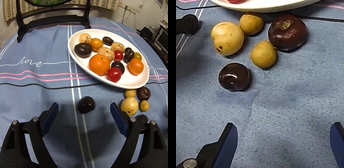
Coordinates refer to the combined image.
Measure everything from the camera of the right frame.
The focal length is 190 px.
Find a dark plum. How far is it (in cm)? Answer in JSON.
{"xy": [235, 76], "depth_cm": 18.3}
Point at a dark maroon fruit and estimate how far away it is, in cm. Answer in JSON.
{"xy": [288, 32], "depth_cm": 18.8}
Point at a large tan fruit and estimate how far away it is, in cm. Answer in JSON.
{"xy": [227, 38], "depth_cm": 19.7}
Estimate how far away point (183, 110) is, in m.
0.20
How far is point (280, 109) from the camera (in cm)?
17.3
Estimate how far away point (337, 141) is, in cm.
10.2
